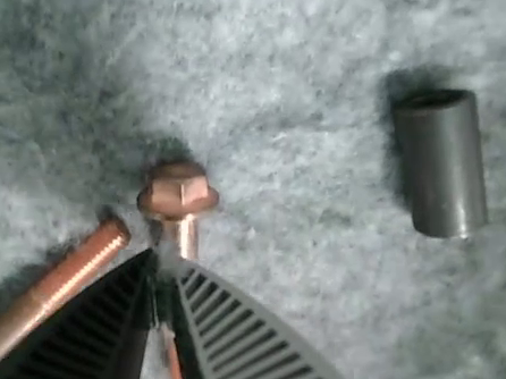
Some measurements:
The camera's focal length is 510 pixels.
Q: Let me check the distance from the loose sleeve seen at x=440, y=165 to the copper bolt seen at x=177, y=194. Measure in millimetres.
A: The distance from the loose sleeve seen at x=440, y=165 to the copper bolt seen at x=177, y=194 is 63 mm.
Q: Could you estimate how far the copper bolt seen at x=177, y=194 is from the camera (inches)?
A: The z-distance from the camera to the copper bolt seen at x=177, y=194 is 4.9 in.
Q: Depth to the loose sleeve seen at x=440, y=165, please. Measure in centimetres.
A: From the lens, the loose sleeve seen at x=440, y=165 is about 12.3 cm away.
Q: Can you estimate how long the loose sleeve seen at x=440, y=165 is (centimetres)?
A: The overall length of the loose sleeve seen at x=440, y=165 works out to 3.7 cm.
